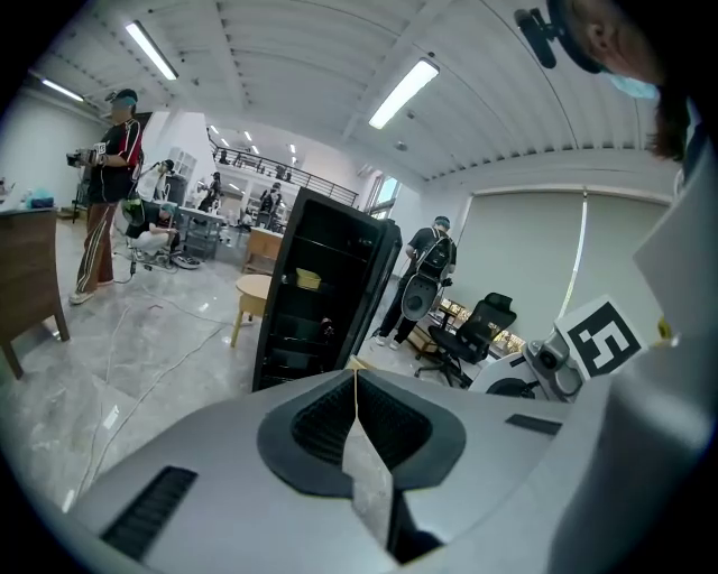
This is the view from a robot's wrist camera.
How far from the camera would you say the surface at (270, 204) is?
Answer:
~323cm
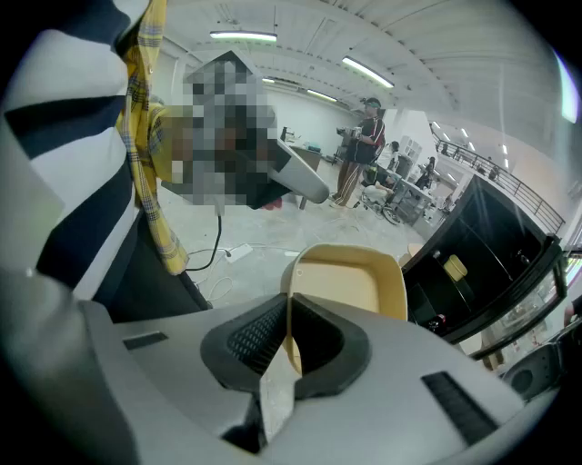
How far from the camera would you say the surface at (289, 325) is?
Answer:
~10cm
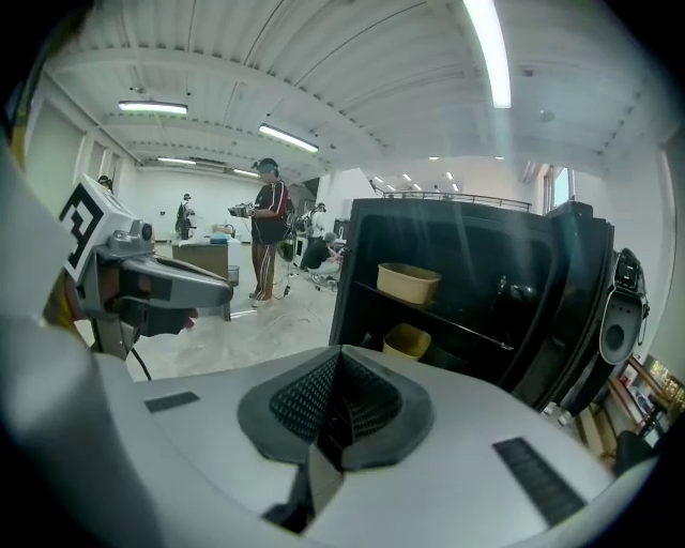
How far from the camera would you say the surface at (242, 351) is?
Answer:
~104cm
